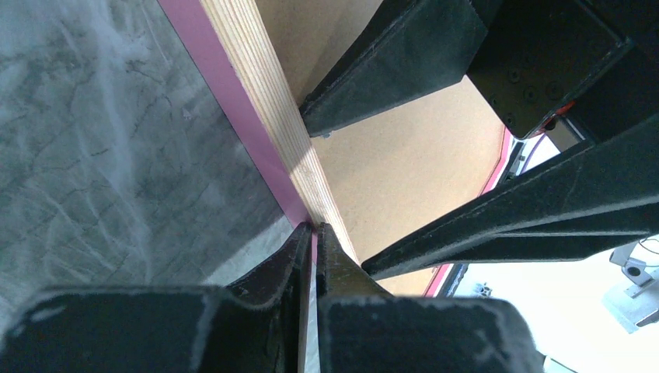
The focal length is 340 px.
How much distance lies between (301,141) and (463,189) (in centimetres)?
30.1

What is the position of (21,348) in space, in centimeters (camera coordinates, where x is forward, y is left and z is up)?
(3.1, 2.8, -1.5)

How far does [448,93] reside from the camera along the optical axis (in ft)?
0.832

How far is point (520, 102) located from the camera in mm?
123

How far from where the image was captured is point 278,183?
13.1cm

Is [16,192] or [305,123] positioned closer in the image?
[16,192]

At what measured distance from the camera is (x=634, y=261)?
80.0 centimetres

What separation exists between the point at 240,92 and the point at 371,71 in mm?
44

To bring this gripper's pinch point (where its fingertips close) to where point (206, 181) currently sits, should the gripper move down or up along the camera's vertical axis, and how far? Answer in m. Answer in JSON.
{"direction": "up", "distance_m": 0.020}

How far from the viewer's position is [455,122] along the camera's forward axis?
0.930 feet

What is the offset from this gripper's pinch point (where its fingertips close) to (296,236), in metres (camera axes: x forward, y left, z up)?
(-0.029, 0.005, 0.000)

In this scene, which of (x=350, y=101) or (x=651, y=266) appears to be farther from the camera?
(x=651, y=266)

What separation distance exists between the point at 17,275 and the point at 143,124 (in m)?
0.049

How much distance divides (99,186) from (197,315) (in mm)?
79

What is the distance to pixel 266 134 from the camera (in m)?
0.107

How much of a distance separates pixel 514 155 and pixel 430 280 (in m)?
0.347

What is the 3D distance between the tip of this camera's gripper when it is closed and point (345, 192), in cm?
3.6

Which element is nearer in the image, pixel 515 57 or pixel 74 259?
pixel 74 259

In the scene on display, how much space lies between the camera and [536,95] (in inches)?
4.57

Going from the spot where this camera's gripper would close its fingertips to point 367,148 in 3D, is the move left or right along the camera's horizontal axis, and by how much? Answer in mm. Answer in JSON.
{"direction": "right", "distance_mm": 27}

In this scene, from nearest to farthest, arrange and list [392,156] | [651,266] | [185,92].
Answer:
[185,92] < [392,156] < [651,266]

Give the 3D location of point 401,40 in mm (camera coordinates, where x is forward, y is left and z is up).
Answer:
(106, -23, 47)

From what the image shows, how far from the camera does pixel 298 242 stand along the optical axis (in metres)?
0.113

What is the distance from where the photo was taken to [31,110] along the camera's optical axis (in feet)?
0.247

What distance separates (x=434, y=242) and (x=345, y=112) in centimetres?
6.2

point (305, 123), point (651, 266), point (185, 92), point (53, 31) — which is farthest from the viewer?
point (651, 266)

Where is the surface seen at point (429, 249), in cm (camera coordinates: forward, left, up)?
(8.8, -2.7, -1.6)
